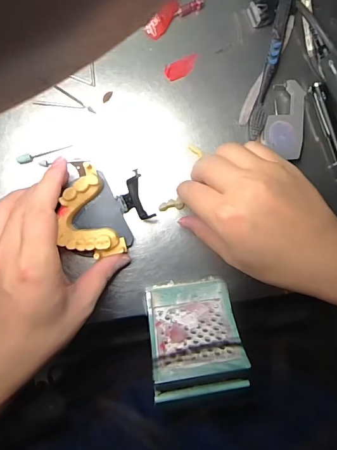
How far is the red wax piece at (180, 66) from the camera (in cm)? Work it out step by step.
Opposite edges: (164, 74), (196, 59)
True size ≈ 3.4 cm
Apparent size = sqrt((196 - 164)^2 + (74 - 59)^2) = 35 px
Focal length ≈ 360 px
Distance = focal length * true size / apparent size = 360 * 3.4 / 35 = 35.0 cm
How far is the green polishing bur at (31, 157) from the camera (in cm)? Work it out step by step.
Opposite edges: (17, 162), (71, 144)
True size ≈ 5.0 cm
Apparent size = sqrt((71 - 17)^2 + (162 - 144)^2) = 57 px
Distance = focal length * true size / apparent size = 360 * 5.0 / 57 = 31.6 cm
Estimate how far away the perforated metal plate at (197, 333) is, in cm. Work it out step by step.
Opposite edges: (197, 281), (197, 400)
True size ≈ 10.1 cm
Apparent size = 400 - 281 = 119 px
Distance = focal length * true size / apparent size = 360 * 10.1 / 119 = 30.6 cm
